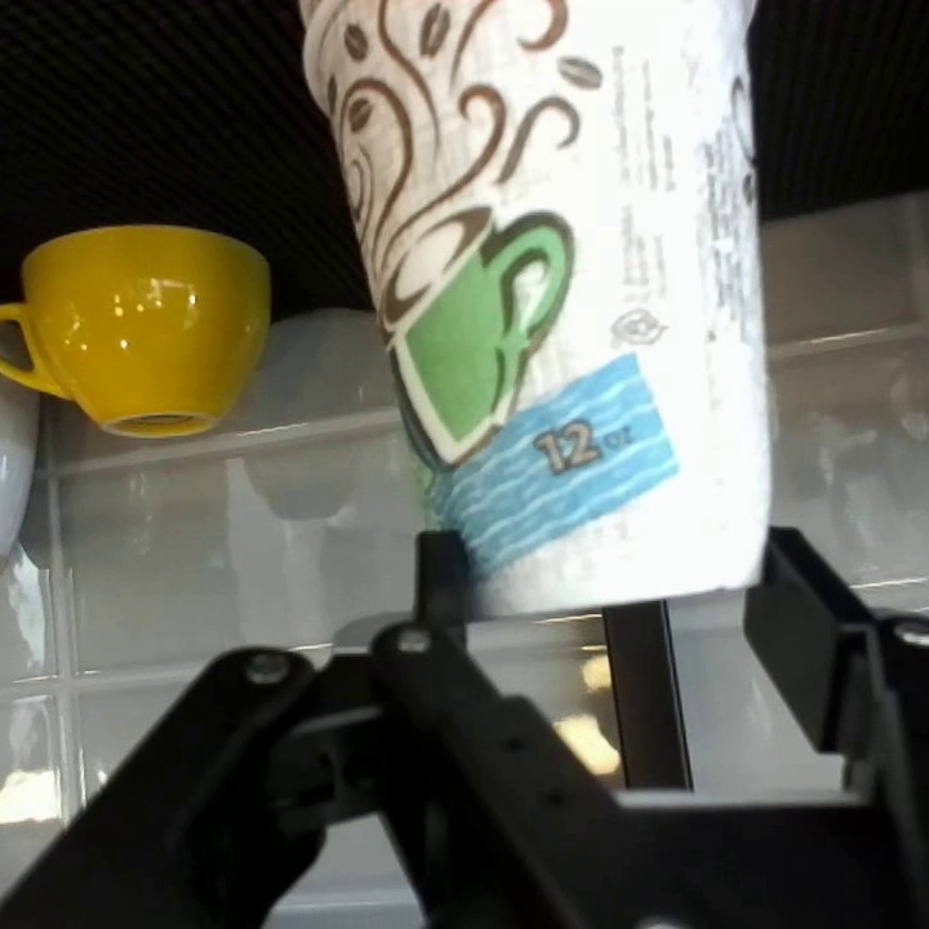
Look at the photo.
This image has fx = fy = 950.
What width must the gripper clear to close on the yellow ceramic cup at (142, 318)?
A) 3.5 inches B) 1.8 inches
A)
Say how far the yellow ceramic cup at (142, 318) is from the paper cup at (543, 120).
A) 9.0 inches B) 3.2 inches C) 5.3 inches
A)
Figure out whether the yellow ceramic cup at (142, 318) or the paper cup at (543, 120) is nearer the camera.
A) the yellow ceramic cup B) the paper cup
B)
